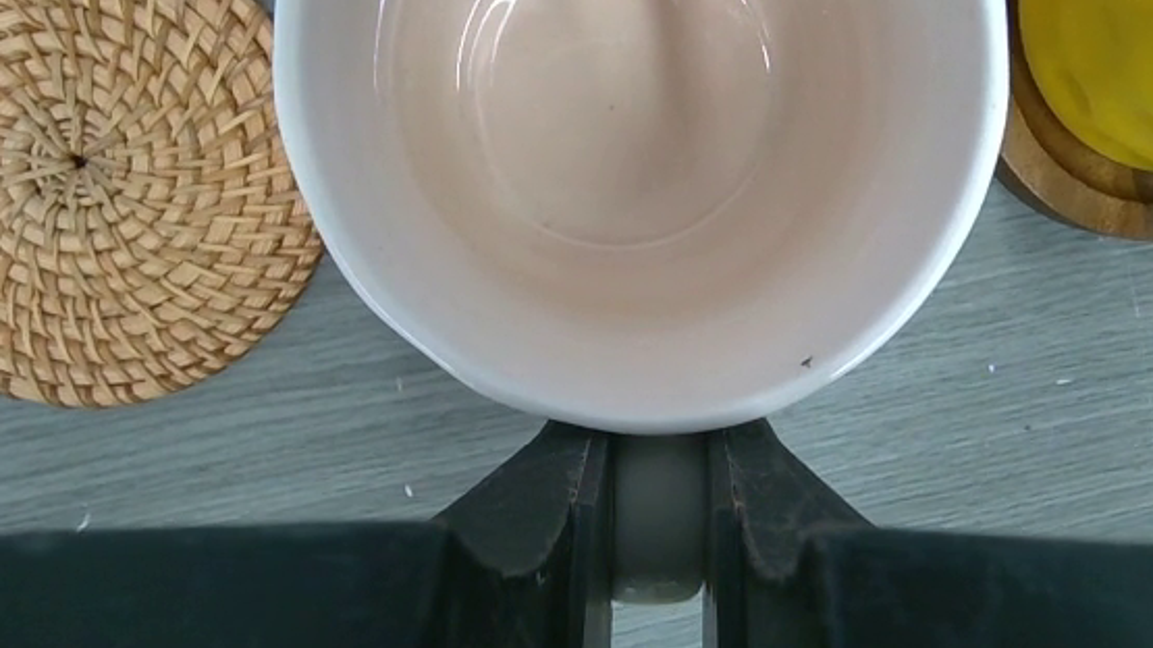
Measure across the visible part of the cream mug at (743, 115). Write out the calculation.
Real size ≈ 8.4 cm
Edges: (279, 115), (1004, 115)
Size in pixels = 1004 − 279 = 725 px
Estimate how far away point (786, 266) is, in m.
0.12
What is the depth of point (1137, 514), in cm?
22.6
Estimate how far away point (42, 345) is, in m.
0.18
